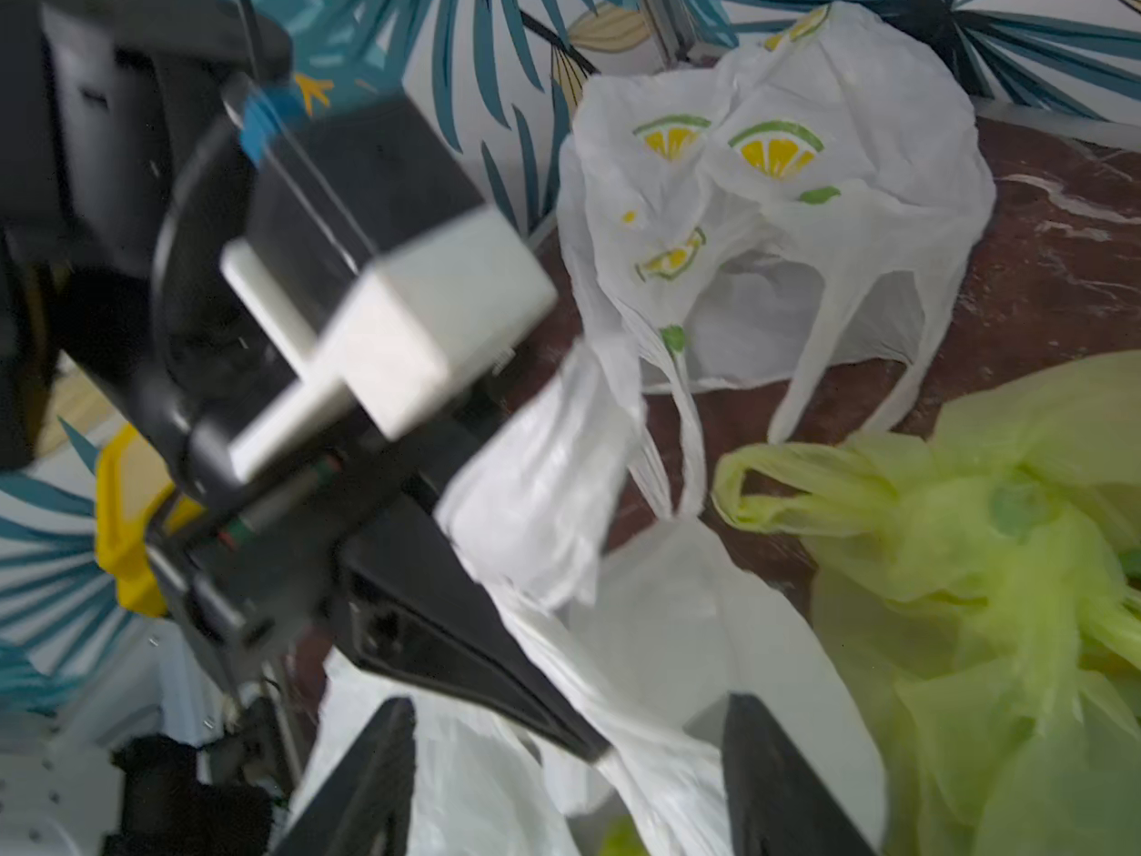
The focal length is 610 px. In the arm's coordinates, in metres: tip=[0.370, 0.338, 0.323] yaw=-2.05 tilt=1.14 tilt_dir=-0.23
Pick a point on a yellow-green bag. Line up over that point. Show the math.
Yellow-green bag: pixel (1028, 576)
Where the gripper would land: (693, 766)
Offset right in the picture: about 0.092 m
Offset up in the picture: about 0.057 m
Picture right, in the arm's axes = (cos(yaw), sin(yaw)) = (cos(-2.05), sin(-2.05)) = (-0.461, -0.887)
Picture up, in the arm's axes = (-sin(yaw), cos(yaw)) = (0.887, -0.461)
Move = offset right * picture right + offset up * picture up = 0.092 * (-0.461, -0.887) + 0.057 * (0.887, -0.461) = (0.008, -0.108) m
New position = tip + move = (0.370, 0.338) + (0.008, -0.108) = (0.378, 0.230) m
Length of the move = sqrt(0.008^2 + (-0.108)^2) = 0.108 m
Lined up before the move (within 0.02 m)? 0.108 >= 0.02, so no
